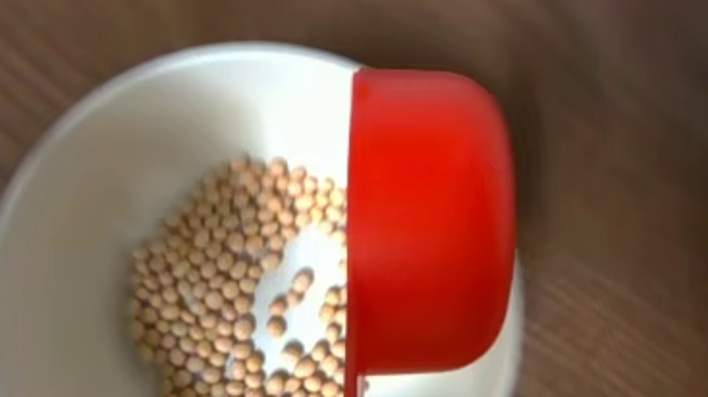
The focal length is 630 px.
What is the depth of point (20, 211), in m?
0.192
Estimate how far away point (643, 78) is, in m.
0.310
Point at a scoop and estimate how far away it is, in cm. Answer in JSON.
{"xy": [433, 205], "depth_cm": 9.4}
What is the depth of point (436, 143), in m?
0.097
